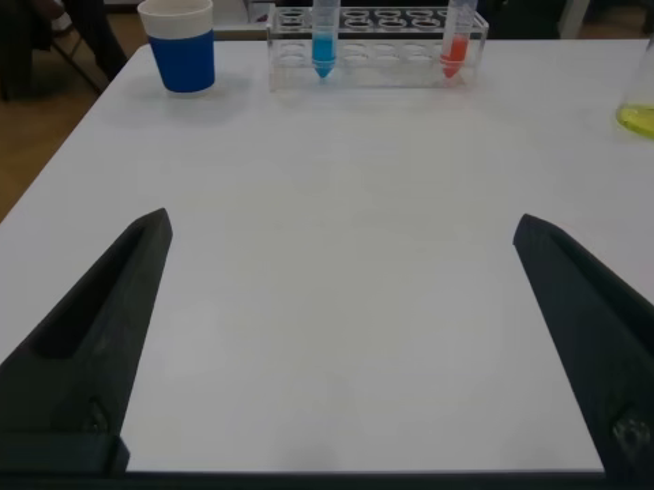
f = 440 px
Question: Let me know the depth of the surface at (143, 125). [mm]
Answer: The camera is 443mm from the surface at (143, 125).

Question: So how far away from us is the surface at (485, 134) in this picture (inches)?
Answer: About 17.8in from the camera.

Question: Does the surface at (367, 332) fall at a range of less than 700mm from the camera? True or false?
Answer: true

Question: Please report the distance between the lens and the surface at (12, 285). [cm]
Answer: It's 28.9cm away.

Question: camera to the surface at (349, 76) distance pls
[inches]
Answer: 20.2in, roughly.

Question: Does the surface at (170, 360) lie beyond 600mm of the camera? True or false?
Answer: false

